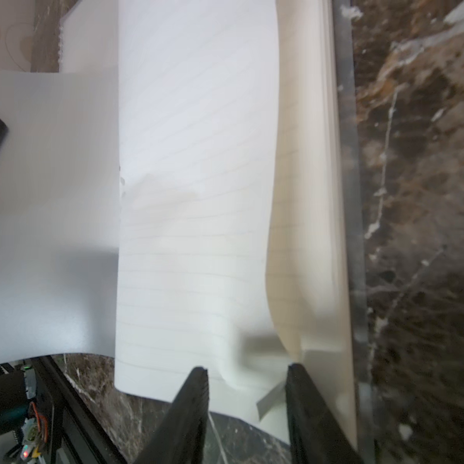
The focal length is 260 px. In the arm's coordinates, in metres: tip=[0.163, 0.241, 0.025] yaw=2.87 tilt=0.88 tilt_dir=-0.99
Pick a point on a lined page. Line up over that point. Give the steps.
Lined page: pixel (198, 78)
Spot straight below the gripper: (272, 366)
Error right in the image ≈ -0.030 m
Error up in the image ≈ 0.118 m
Image right, in the arm's axes = (cos(yaw), sin(yaw)) = (cos(2.87), sin(2.87)) = (-0.963, 0.268)
Image up, in the arm's axes = (-sin(yaw), cos(yaw)) = (-0.268, -0.963)
Move = error right · image right + error up · image up = -0.030 · (-0.963, 0.268) + 0.118 · (-0.268, -0.963) = (-0.003, -0.122) m
Goal = tip + move = (0.163, 0.241) + (-0.003, -0.122) = (0.160, 0.119) m
Length of the move = √((-0.003)² + (-0.122)²) = 0.122 m
Lined up to begin with (within 0.02 m)? 0.122 ≥ 0.02, so no
